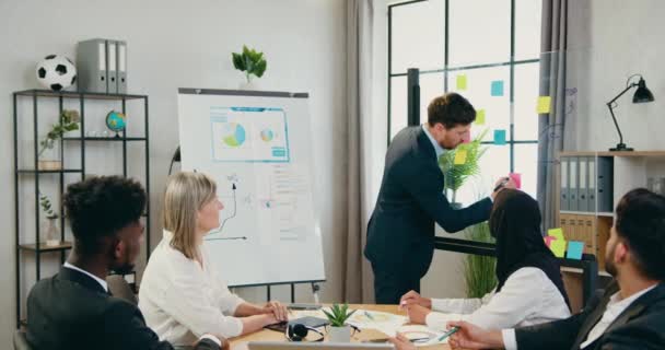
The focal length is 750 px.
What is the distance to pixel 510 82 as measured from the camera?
14.5 feet

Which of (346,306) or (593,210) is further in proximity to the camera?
(593,210)

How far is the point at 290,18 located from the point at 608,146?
110 inches

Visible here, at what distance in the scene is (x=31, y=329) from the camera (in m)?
1.93

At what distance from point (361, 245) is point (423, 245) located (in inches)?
89.2

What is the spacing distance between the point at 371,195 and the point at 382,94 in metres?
0.86

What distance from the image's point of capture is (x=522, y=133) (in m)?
4.88

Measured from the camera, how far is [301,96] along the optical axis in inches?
201

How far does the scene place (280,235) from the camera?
4.92 metres

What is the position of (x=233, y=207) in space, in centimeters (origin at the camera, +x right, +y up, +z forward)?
(-63, -21, 476)

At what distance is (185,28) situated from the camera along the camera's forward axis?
5281 millimetres

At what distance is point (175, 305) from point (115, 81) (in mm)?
2367

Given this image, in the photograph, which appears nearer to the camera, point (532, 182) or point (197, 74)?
point (532, 182)

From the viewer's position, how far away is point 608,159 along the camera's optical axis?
13.7 feet

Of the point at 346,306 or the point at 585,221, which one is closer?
the point at 346,306

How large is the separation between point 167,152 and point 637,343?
390 centimetres

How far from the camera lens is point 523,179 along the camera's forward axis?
4.42m

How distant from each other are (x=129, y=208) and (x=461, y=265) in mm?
4004

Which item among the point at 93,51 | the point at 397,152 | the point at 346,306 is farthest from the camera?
the point at 93,51

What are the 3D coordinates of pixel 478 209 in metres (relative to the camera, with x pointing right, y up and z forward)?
(0.74, -0.17, 3.77)

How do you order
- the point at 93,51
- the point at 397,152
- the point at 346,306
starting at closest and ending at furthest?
1. the point at 346,306
2. the point at 397,152
3. the point at 93,51

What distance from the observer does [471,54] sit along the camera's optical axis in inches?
221

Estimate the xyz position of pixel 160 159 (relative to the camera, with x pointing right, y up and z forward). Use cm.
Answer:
(-119, 11, 515)
